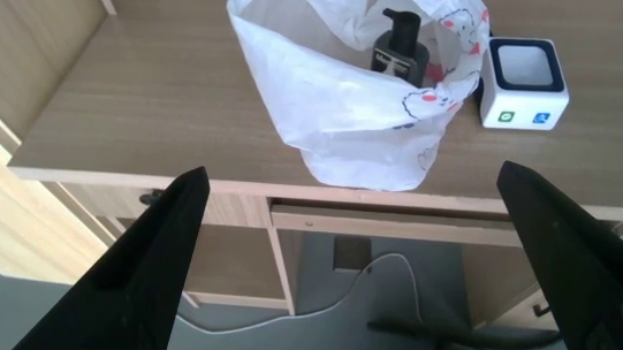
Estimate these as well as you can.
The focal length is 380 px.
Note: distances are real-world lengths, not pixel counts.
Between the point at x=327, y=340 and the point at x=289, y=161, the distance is 71 centimetres.
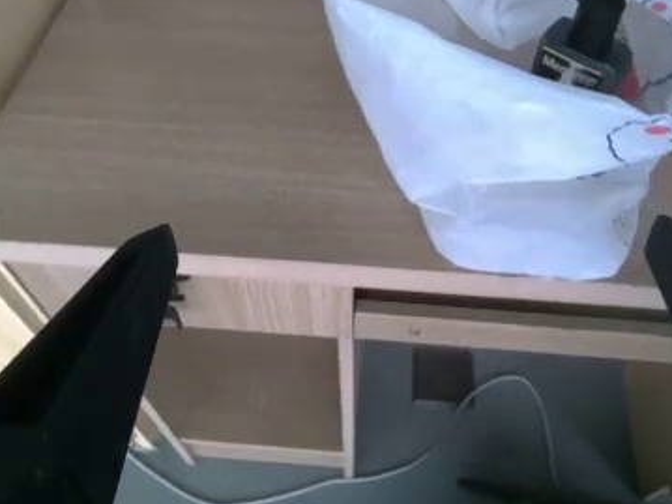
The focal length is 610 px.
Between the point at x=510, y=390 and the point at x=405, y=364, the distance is 20 centimetres.
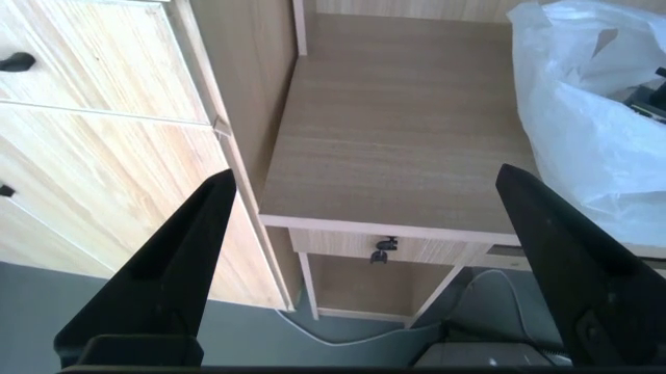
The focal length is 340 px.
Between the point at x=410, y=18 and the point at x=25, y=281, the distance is 145 centimetres.
